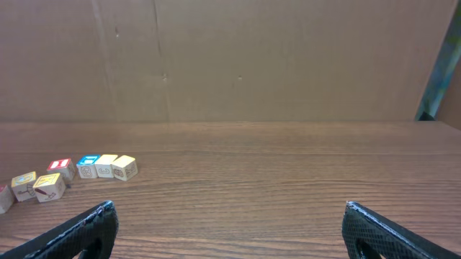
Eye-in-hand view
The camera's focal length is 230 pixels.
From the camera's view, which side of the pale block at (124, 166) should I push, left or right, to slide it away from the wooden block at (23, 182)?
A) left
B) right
A)

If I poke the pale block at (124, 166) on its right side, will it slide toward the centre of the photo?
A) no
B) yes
A)

